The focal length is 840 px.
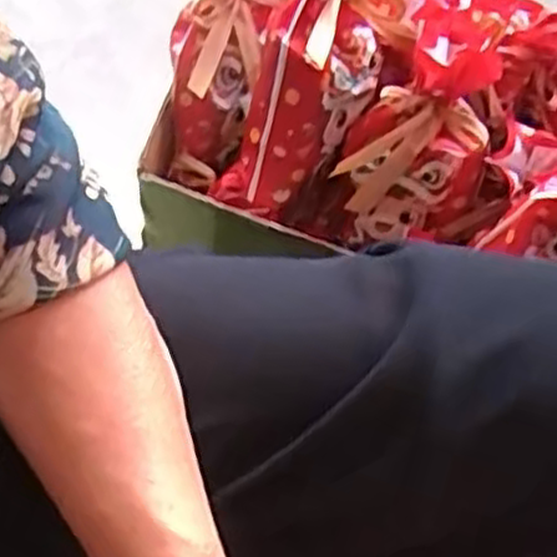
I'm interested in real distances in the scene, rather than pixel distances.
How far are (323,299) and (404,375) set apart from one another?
0.180 feet

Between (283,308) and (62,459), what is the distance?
12.3 centimetres

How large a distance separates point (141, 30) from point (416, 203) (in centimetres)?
60.7

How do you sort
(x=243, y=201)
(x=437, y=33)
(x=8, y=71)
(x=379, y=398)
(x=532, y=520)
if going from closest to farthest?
(x=8, y=71) → (x=379, y=398) → (x=532, y=520) → (x=437, y=33) → (x=243, y=201)

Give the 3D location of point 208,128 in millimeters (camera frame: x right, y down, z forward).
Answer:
(-52, -112, 632)

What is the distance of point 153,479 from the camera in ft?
1.03

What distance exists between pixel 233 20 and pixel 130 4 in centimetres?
54.3

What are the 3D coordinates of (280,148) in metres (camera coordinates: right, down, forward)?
(0.002, -0.090, 0.586)

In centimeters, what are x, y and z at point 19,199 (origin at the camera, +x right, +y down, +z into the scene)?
(-9.6, -2.9, 31.0)

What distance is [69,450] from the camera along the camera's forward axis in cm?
31.5

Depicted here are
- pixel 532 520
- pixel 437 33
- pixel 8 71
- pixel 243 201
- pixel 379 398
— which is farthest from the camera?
pixel 243 201

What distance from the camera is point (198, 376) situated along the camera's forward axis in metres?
0.38

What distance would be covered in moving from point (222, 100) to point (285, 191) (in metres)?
0.09

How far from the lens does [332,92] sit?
568 mm

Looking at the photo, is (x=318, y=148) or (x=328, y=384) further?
(x=318, y=148)

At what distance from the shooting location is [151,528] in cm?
30.7

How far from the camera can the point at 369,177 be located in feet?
1.93

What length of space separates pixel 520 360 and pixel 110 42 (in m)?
0.88

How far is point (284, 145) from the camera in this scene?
0.58 metres

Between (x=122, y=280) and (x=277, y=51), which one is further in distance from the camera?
(x=277, y=51)

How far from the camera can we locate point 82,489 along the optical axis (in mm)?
315

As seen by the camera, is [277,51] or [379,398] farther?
[277,51]

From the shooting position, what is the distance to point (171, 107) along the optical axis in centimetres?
63.5
